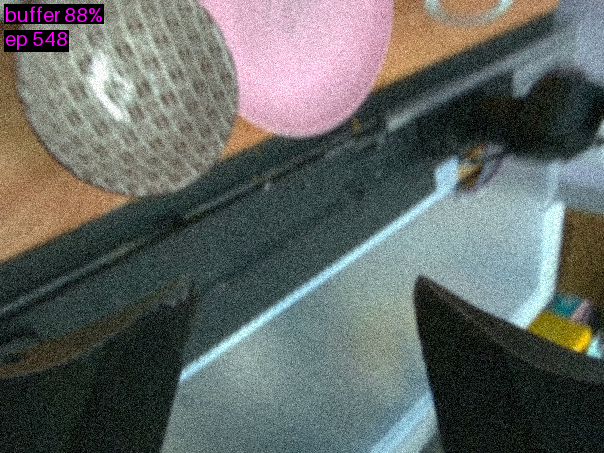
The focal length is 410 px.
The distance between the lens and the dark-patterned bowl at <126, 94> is 22cm.
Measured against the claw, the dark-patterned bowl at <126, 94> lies left.
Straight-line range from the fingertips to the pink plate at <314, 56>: 27cm.
